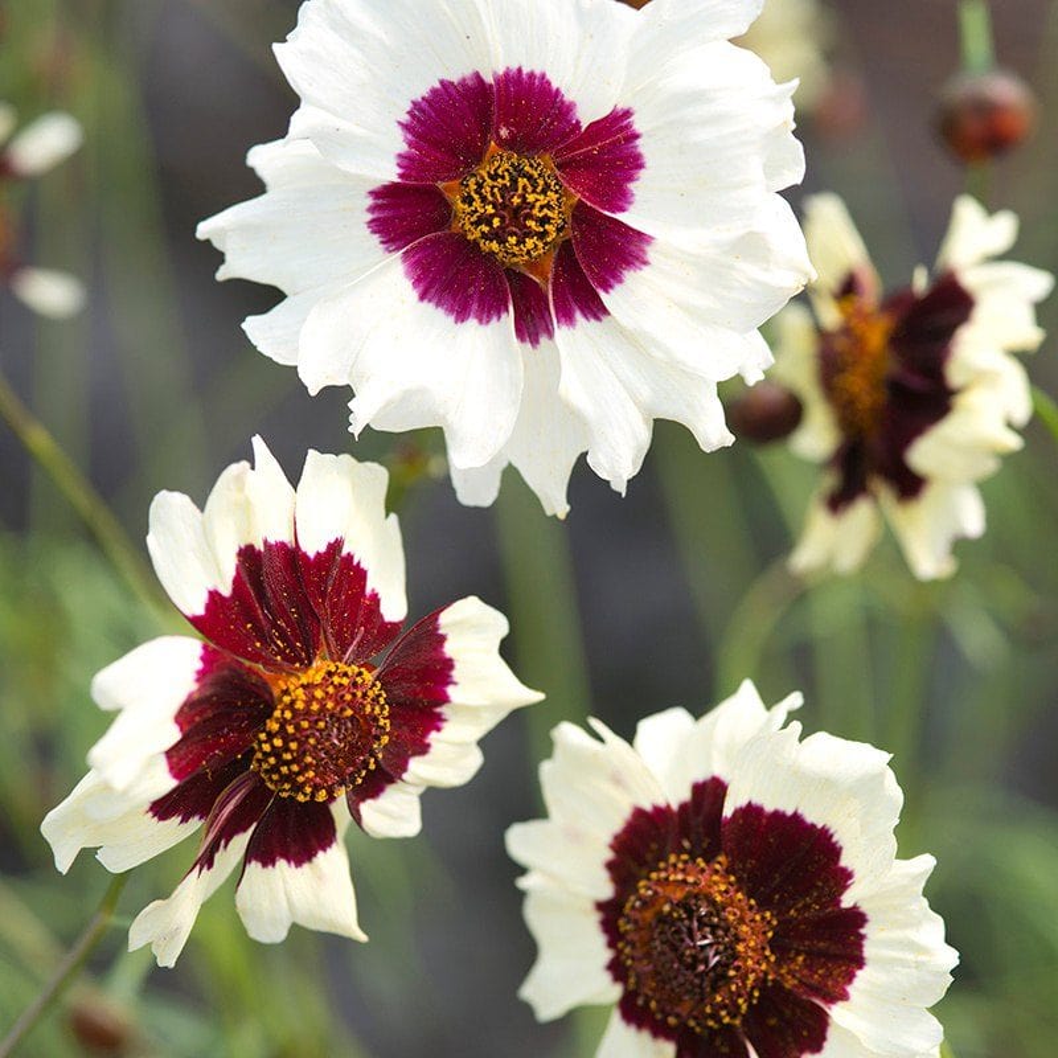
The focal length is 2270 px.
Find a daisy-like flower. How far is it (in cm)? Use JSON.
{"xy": [283, 701], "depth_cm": 15.7}
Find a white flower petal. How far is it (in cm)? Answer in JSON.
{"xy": [414, 364], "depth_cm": 15.5}
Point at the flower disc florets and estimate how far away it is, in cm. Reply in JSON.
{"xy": [694, 944], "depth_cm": 16.3}
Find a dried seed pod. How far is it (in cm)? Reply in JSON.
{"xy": [985, 114], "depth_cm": 20.8}
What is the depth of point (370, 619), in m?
0.159
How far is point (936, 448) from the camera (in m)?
0.189
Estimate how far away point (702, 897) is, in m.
0.165
